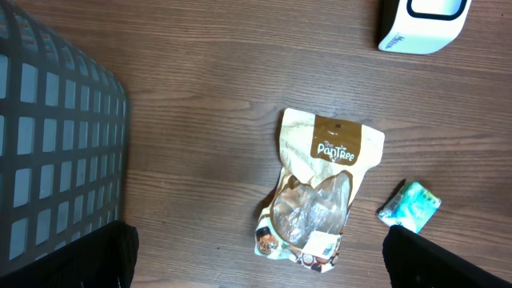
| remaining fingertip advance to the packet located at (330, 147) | 0.245 meters |
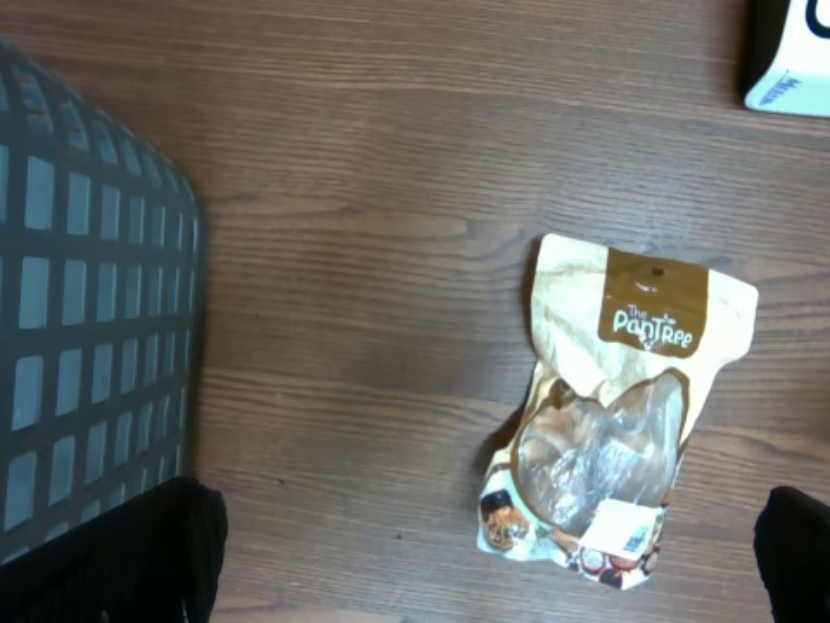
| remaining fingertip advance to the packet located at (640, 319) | 0.245 meters |
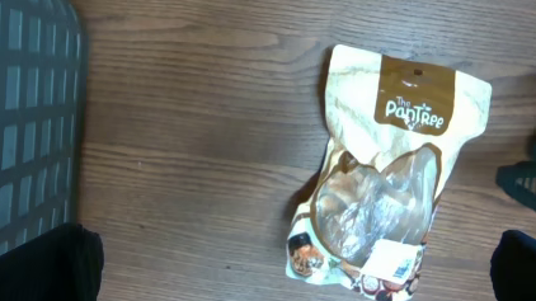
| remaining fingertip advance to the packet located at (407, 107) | 0.245 meters |
